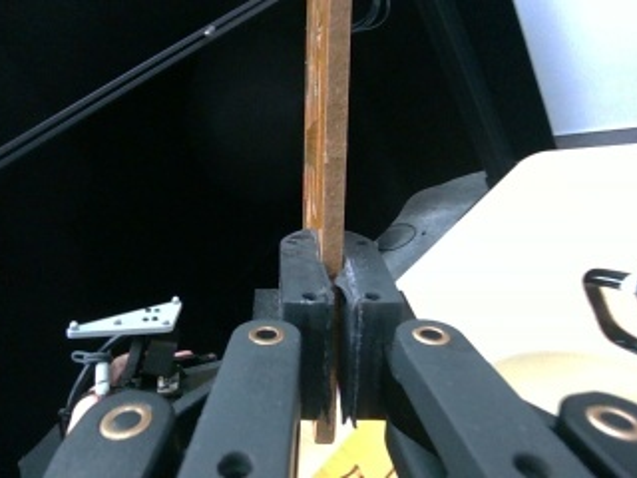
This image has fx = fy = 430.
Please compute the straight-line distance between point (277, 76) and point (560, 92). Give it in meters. 1.033m
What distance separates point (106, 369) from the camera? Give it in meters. 0.310m
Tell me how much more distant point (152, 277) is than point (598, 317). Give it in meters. 0.889m
